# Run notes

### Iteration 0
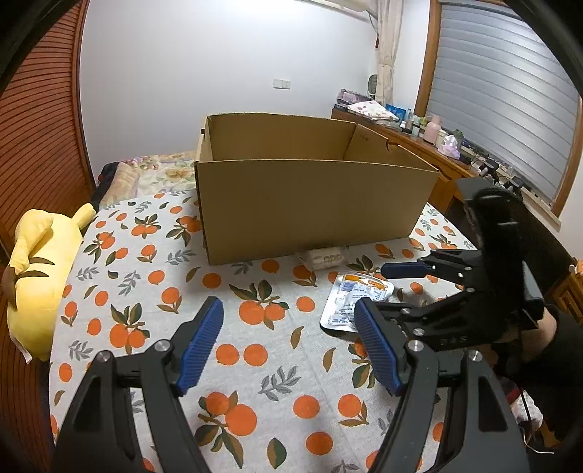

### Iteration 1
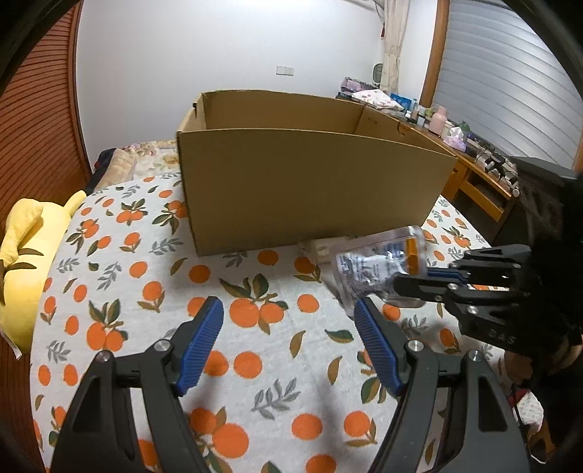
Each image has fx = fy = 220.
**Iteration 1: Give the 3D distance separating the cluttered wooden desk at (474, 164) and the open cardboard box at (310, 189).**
Measured point to point, the cluttered wooden desk at (474, 164) and the open cardboard box at (310, 189) are 55.3 in apart.


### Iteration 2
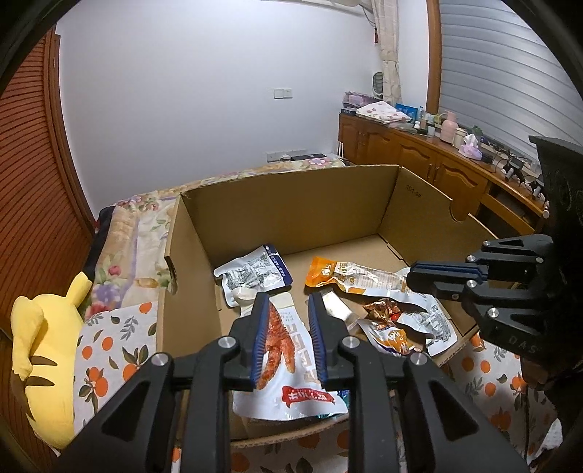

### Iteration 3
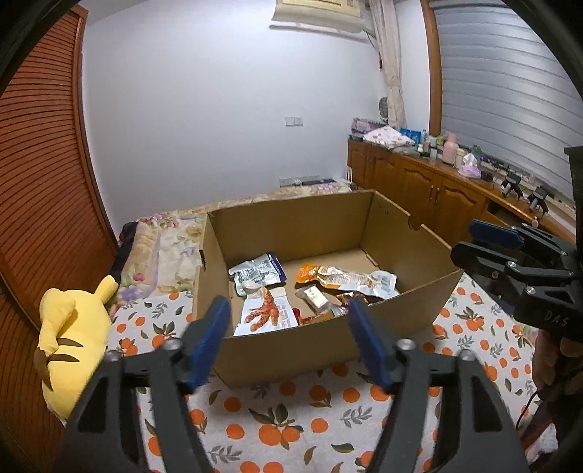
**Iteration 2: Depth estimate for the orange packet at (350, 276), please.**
Measured from the camera, the orange packet at (350, 276) is 10.4 in away.

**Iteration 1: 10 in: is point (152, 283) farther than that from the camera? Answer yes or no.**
no

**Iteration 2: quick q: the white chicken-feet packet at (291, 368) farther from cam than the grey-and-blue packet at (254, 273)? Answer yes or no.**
no

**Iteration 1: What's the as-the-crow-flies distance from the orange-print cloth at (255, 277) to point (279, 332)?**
The 3D distance between the orange-print cloth at (255, 277) and point (279, 332) comes to 2.2 in.

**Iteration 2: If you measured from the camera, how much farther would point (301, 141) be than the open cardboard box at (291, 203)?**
Along the optical axis, point (301, 141) is offset behind the open cardboard box at (291, 203) by 67.0 in.

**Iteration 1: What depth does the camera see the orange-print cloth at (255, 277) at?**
By my estimate, the orange-print cloth at (255, 277) is 7.8 in from the camera.

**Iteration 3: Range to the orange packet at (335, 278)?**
The orange packet at (335, 278) sits 13.9 in from the camera.

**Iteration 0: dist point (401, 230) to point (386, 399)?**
In the real scene, point (401, 230) and point (386, 399) are separated by 9.4 in, point to point.

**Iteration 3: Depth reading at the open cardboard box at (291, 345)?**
The distance from the camera to the open cardboard box at (291, 345) is 7.0 in.

